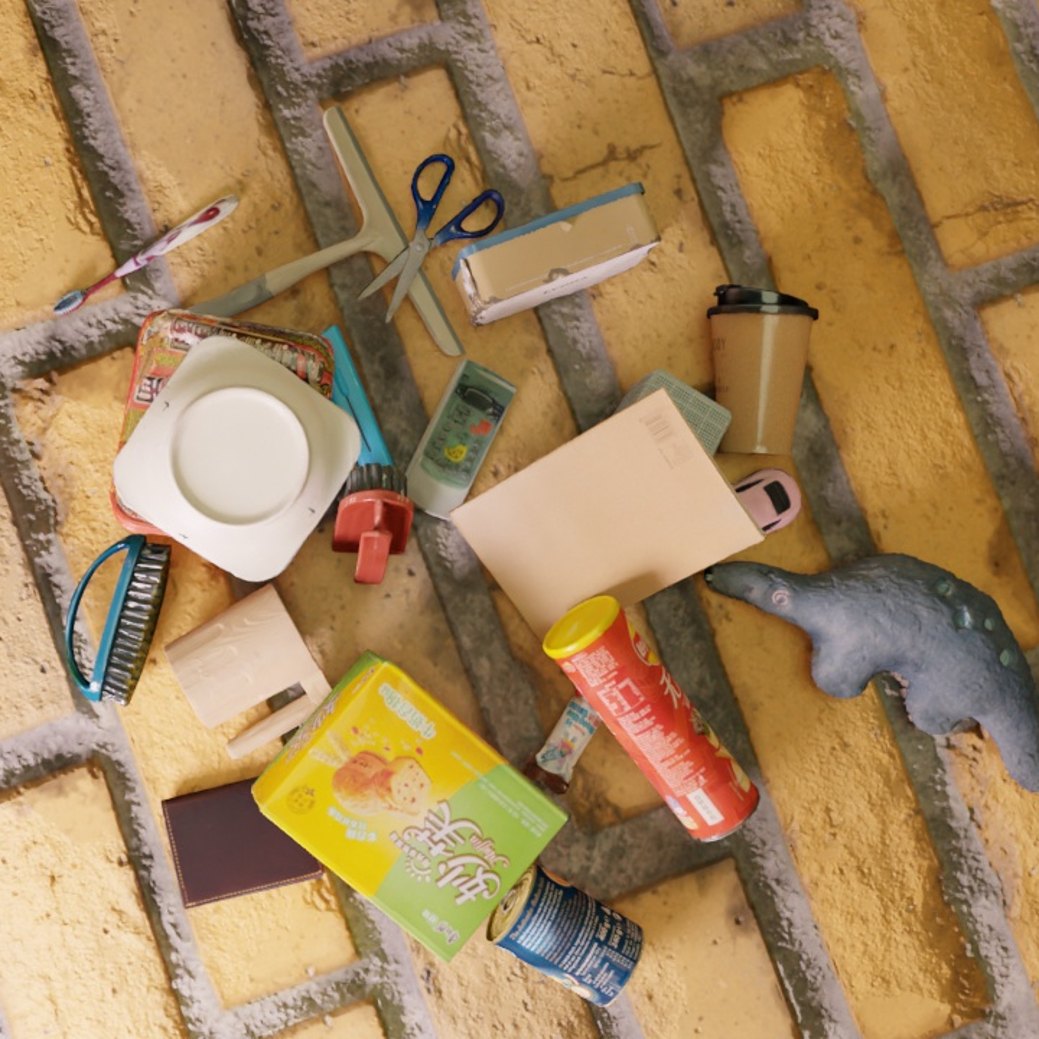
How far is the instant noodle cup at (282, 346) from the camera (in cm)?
110.1
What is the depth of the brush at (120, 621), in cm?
109.5
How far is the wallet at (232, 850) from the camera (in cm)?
110.8
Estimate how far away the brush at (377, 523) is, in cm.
107.1
